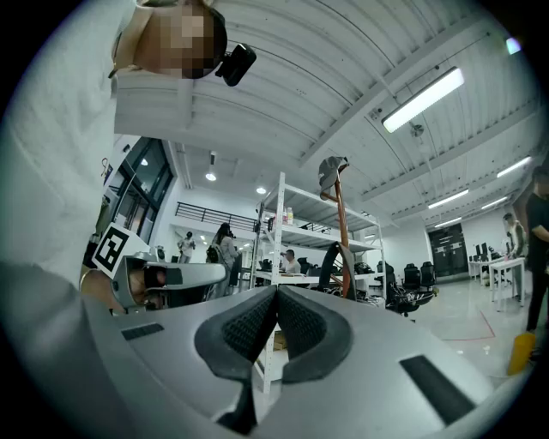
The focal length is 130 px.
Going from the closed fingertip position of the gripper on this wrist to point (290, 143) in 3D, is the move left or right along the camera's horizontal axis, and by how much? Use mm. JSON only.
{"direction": "right", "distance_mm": 229}

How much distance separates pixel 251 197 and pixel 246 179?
1.00 meters

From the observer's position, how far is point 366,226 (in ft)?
6.84

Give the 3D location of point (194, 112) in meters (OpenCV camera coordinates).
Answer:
(-1.169, -1.522, 1.348)

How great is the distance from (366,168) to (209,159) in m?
4.96

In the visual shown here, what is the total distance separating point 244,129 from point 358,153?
1862 mm

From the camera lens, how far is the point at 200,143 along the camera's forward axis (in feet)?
5.39

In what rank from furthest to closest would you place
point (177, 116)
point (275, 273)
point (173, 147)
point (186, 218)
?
point (186, 218), point (173, 147), point (177, 116), point (275, 273)

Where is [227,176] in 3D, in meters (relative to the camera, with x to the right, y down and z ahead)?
(-2.056, -1.829, 5.139)

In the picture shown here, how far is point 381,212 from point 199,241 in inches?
330.56

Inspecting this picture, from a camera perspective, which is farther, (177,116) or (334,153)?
(334,153)

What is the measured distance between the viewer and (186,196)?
590.5 cm

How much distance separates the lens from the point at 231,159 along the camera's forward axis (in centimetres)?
425.6

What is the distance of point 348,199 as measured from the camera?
298.5 cm

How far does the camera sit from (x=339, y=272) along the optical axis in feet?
4.94

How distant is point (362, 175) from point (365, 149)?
2.266 ft

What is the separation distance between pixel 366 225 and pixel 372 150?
127.8 centimetres

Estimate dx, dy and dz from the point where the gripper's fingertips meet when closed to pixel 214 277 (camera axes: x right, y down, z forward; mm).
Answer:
(-76, 24, 47)

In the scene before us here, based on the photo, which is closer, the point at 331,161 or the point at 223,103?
the point at 331,161

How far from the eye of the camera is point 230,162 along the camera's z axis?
171.88 inches

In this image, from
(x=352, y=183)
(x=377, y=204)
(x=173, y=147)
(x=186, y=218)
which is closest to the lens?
(x=352, y=183)

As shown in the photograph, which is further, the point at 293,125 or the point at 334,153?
the point at 334,153

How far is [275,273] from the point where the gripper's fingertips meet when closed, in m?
0.89

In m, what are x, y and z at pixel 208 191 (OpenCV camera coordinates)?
(-3.501, -1.441, 6.201)

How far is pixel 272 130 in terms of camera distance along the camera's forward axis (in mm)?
1679

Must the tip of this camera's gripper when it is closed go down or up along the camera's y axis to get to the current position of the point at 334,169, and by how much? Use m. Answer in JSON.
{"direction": "up", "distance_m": 0.312}

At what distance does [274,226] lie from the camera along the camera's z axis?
51.03 inches
